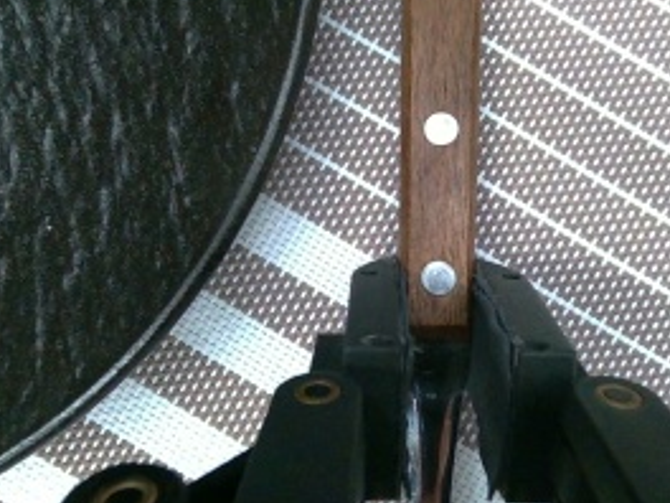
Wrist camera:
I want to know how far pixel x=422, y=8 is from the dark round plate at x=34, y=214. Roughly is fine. 75 mm
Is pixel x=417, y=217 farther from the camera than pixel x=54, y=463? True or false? false
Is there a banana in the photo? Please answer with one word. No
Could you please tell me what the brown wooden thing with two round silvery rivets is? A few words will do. The handle of a utensil
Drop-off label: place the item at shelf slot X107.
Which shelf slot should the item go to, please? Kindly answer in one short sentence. The item should go to shelf slot X107.
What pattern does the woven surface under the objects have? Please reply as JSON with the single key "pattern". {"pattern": "stripes"}
